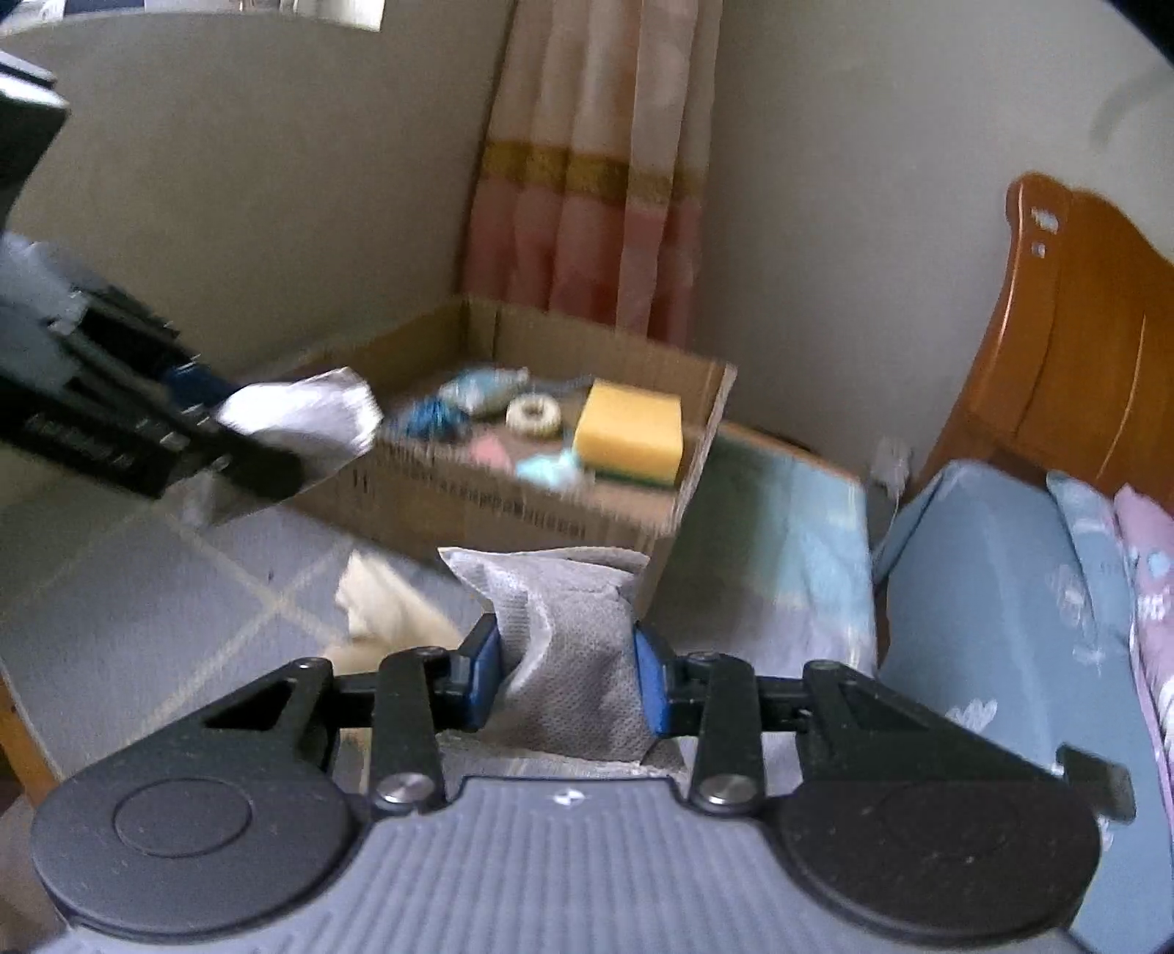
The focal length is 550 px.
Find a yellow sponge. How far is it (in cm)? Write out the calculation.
Location: (629, 428)
Edge pixels: (579, 421), (682, 443)
Apparent span = √((682 − 579)² + (443 − 421)²) = 105 px
Actual span ≈ 7.0 cm
Distance = focal length × actual span ÷ apparent span = 550 × 7.0 ÷ 105 = 36.7 cm
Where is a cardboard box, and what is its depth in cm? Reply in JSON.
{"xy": [417, 498], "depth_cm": 27.4}
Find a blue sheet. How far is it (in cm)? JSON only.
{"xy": [996, 641], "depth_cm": 52.4}
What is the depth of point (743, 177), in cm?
91.7
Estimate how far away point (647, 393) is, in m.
0.460
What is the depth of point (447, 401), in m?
0.390
